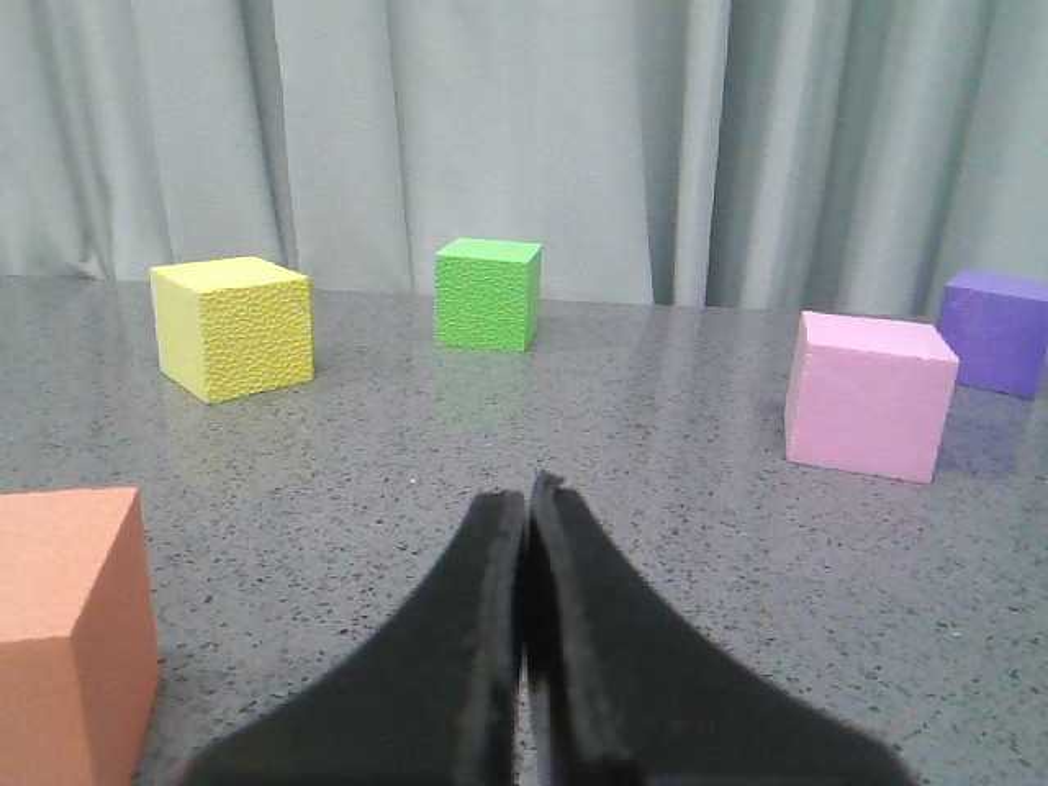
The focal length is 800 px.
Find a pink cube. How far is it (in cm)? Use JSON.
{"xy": [871, 380], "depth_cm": 36.0}
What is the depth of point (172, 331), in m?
0.43
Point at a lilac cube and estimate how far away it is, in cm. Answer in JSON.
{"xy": [994, 315], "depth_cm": 47.9}
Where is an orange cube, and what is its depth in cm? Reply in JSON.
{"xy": [77, 629], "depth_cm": 16.0}
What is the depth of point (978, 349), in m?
0.49
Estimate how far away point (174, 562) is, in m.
0.28
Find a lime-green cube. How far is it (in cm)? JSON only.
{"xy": [488, 279], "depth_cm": 50.2}
